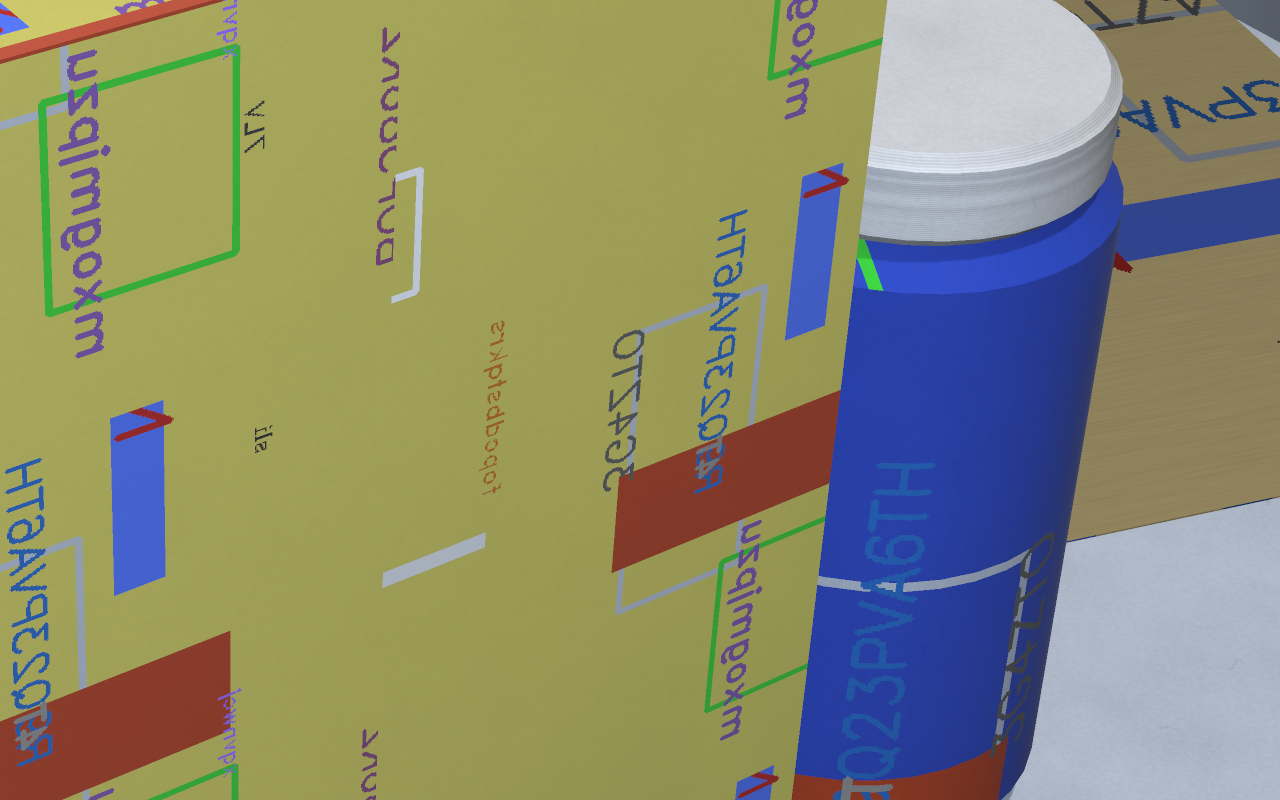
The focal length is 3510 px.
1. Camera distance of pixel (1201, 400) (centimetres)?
66.8 cm
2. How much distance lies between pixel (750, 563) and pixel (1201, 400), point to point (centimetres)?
23.6 cm
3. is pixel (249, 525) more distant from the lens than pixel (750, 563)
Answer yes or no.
No
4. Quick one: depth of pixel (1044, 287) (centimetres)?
49.6 cm
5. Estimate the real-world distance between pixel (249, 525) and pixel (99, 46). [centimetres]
6.8 cm
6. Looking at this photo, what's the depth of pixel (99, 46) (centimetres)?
34.4 cm
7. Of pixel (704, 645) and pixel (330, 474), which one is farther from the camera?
Pixel (704, 645)
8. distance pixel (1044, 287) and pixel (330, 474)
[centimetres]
13.9 cm
